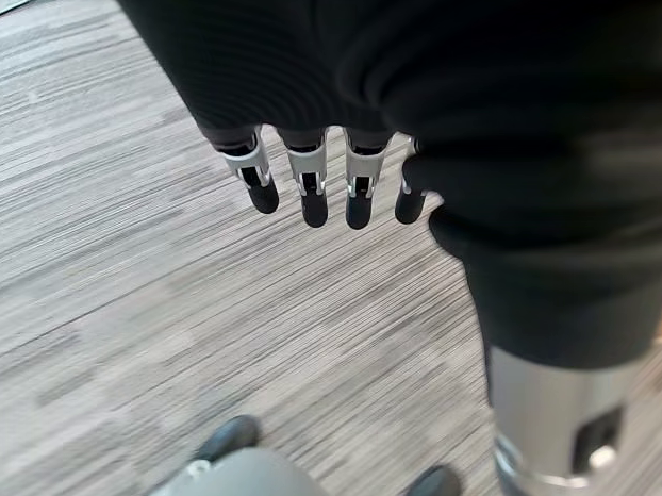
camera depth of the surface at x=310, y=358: 539 mm
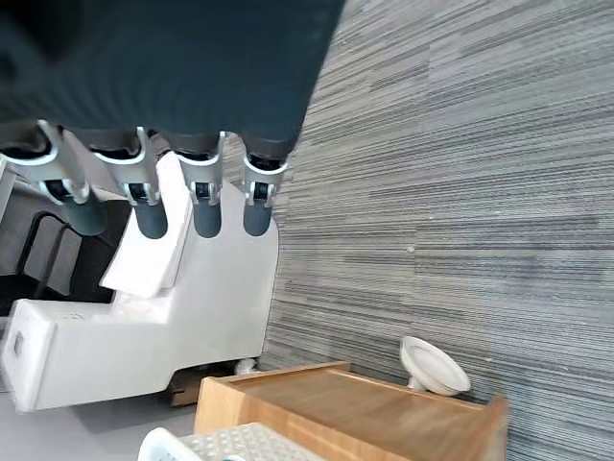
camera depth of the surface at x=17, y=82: 47 mm
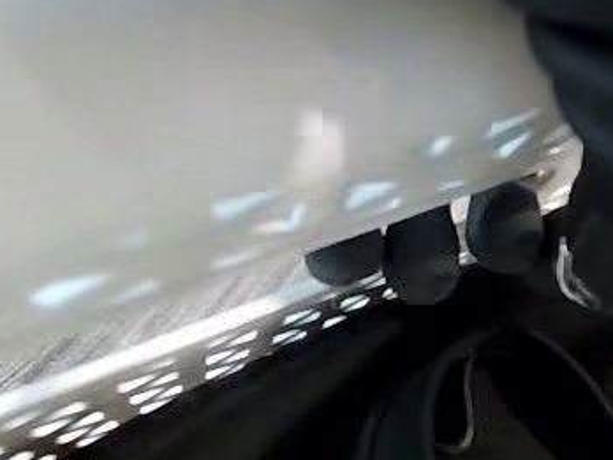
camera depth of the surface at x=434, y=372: 133 mm
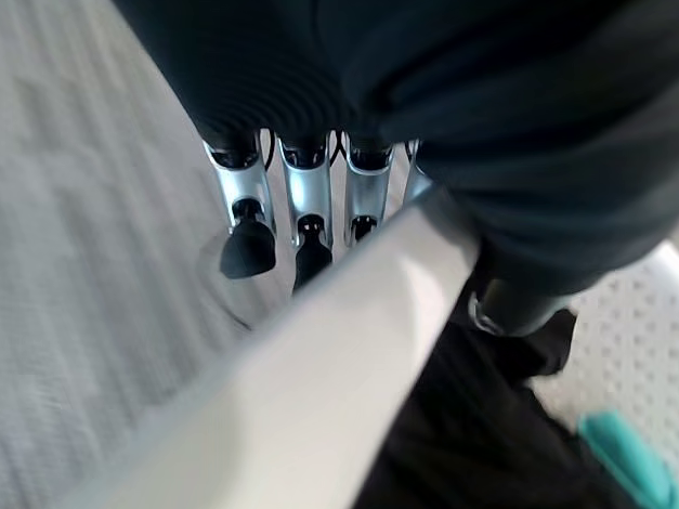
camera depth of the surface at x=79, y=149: 631 mm
